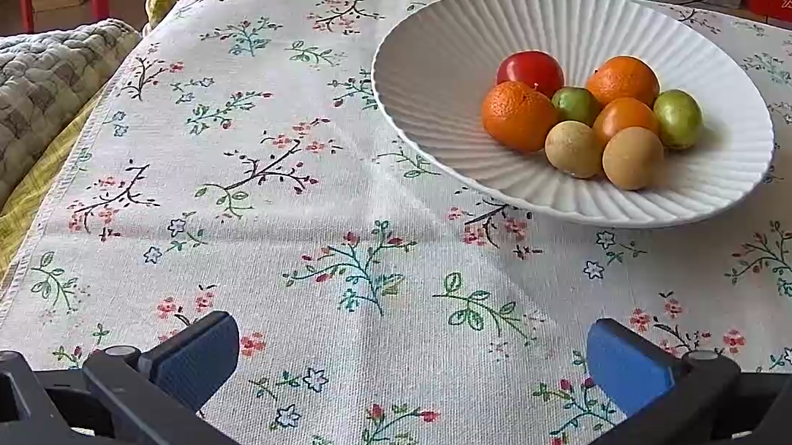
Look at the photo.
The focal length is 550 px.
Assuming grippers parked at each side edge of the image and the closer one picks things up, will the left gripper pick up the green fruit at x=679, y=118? no
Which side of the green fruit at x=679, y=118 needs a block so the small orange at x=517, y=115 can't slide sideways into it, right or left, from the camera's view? left
